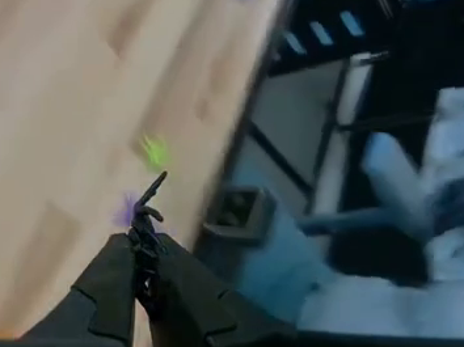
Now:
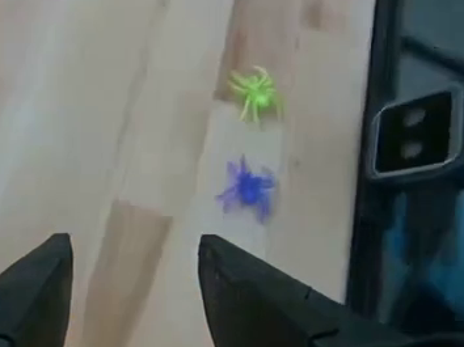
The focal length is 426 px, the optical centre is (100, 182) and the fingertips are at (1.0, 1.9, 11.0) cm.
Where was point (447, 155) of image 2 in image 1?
[245, 228]
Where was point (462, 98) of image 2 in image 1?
[261, 200]
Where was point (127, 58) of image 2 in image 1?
[83, 104]
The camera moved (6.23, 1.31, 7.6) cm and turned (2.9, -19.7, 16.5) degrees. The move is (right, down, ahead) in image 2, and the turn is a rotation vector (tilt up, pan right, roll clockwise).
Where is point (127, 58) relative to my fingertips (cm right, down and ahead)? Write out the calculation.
Same point in image 1: (83, 104)
Lens distortion: small
Without the rotation = (83, 104) rotated by (-2.9, 19.7, -16.5) degrees = (211, 110)
Disparity in x = 211 - 127 = 84 px
Pixels from centre = 211 - 100 = 111 px
Depth = (focal length * move right - pixels from centre * move ahead) / disparity = (426 * 6.23 - 111 * 7.6) / 84 = (2653.98 - 843.6) / 84 = 1810.38 / 84 = 21.6 cm
Right of the camera = (x - centre x) * depth / focal length = (127 - 100) * 21.6 / 426 = 1.4 cm
Down from the camera = (y - centre y) * depth / focal length = (58 - 182) * 21.6 / 426 = -6.3 cm
Offset = (right, down, depth) - fingertips = (1.4, -6.3, 21.6) - (1.0, 1.9, 11.0) = (0.4, -8.2, 10.6) cm
If I closed now, would that point be between the fingertips? no
